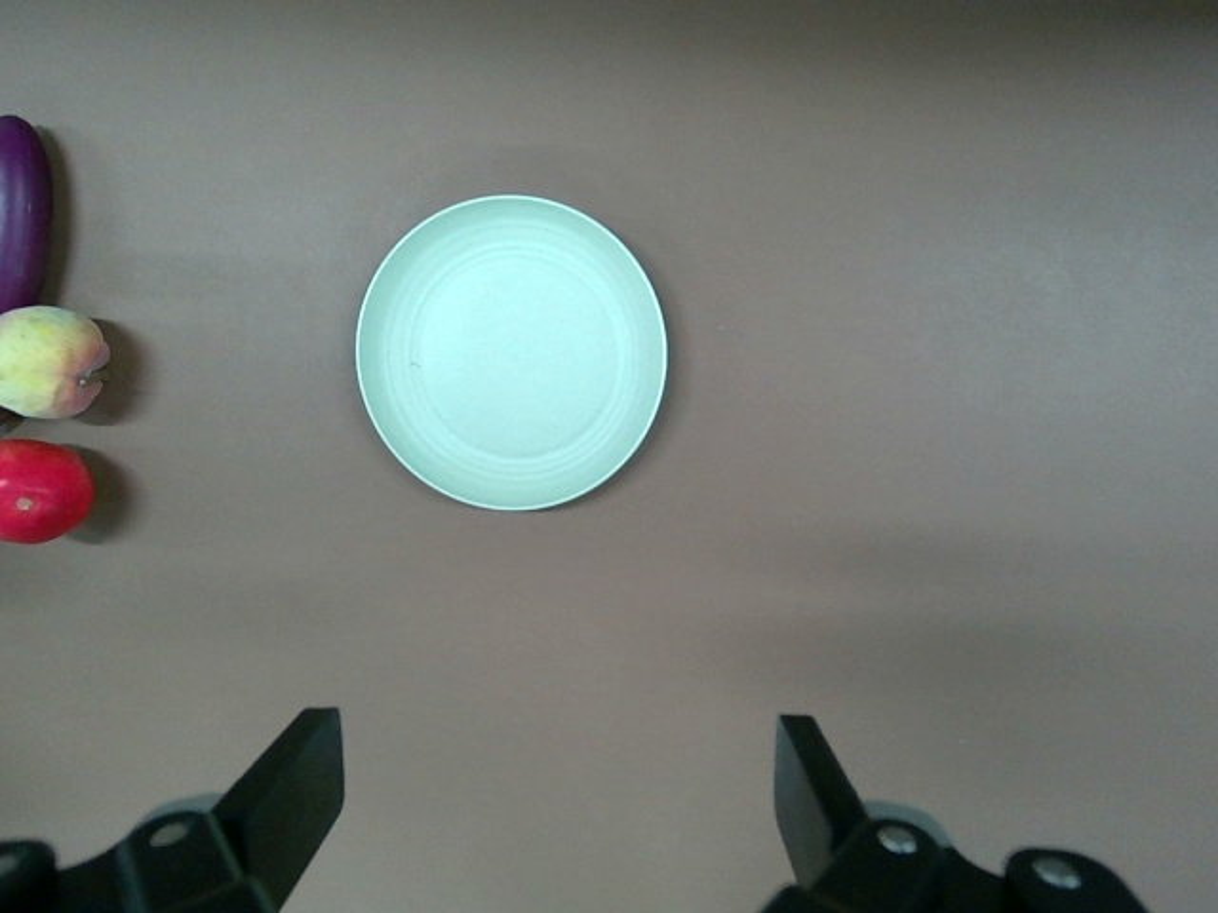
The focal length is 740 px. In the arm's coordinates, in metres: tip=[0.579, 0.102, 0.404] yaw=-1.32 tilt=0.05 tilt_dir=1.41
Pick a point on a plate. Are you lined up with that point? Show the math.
Plate: pixel (514, 343)
Going straight down, the gripper lands at: (618, 487)
Offset right in the picture ≈ -0.076 m
Offset up in the picture ≈ 0.108 m
Picture right, in the arm's axes = (cos(yaw), sin(yaw)) = (cos(-1.32), sin(-1.32)) = (0.248, -0.969)
Picture up, in the arm's axes = (-sin(yaw), cos(yaw)) = (0.969, 0.248)
Move = offset right × picture right + offset up × picture up = -0.076 × (0.248, -0.969) + 0.108 × (0.969, 0.248) = (0.086, 0.100) m
New position = tip + move = (0.579, 0.102) + (0.086, 0.100) = (0.665, 0.202) m
Distance to move = √(0.086² + 0.100²) = 0.132 m
Lined up (within 0.02 m)? 0.132 ≥ 0.02, so no
